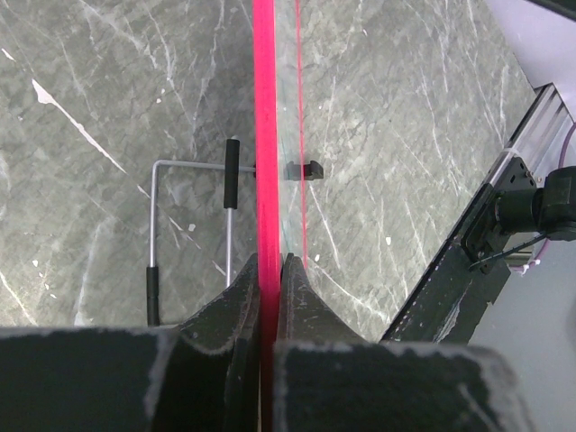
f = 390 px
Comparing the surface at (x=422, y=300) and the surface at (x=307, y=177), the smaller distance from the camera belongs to the surface at (x=307, y=177).
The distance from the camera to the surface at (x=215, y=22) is 0.395 meters.
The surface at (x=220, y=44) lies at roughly 0.396 meters from the camera.
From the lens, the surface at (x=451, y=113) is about 0.556 meters away.
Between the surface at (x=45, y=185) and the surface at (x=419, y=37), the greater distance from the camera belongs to the surface at (x=419, y=37).
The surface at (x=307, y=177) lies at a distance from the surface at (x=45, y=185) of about 0.243 meters.
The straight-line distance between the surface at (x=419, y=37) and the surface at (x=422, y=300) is 0.360 meters.
